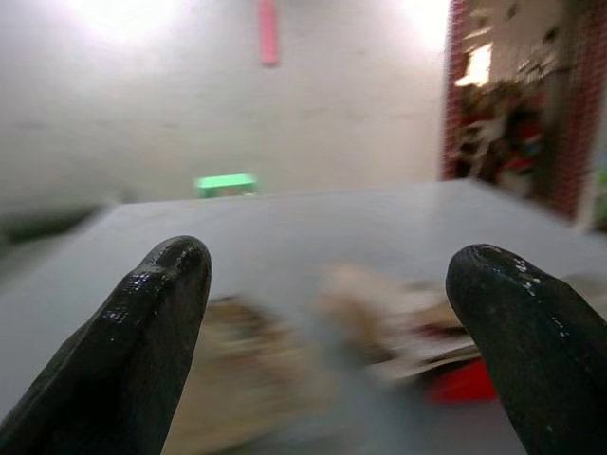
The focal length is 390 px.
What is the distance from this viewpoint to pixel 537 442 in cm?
7.1

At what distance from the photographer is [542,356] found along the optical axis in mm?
69

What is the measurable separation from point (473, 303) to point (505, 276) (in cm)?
1.2

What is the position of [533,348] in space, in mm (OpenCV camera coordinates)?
(42, 22, 71)

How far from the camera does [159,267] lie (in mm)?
79

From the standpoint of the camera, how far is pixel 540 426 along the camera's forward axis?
7.0 centimetres

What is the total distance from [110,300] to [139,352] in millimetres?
14

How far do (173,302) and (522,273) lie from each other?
7.0 cm

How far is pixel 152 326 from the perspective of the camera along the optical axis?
0.066m

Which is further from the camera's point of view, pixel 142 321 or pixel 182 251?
pixel 182 251

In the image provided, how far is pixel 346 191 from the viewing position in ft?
2.811

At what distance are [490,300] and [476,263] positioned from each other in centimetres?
1.1

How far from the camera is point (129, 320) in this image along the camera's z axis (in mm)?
65

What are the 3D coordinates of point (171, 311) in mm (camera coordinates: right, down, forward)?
(-25, 16, 73)

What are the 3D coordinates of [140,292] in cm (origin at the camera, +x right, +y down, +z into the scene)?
(-3.1, 1.2, 7.1)

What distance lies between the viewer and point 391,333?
0.770 feet

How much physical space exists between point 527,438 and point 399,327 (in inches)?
6.57

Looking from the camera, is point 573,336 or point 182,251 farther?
point 182,251

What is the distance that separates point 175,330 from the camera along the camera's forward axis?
75mm

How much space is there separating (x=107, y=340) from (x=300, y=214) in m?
0.713
